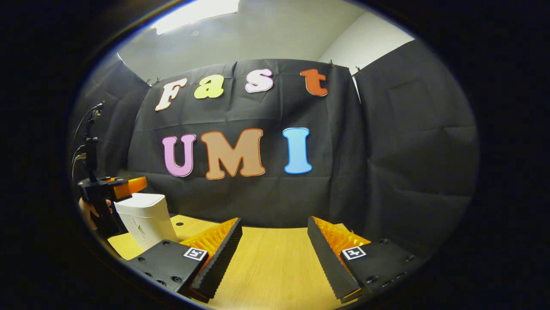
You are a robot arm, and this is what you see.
Q: camera to the surface at (x=308, y=171) distance pls
Give it in mm.
A: Looks like 788 millimetres.
Q: Q: distance between the surface at (x=308, y=171) and the surface at (x=287, y=85)? Give it in mm.
A: I get 643 millimetres.
Q: how far is the surface at (x=196, y=192) from the surface at (x=259, y=247) in real life
Give it in mm.
A: Around 534 millimetres.
Q: Of the surface at (x=196, y=192) and the surface at (x=259, y=247), which one is farther from the camera?
A: Probably the surface at (x=196, y=192).
Q: Camera distance of the surface at (x=337, y=128)? Give it in mm.
A: Roughly 779 millimetres.
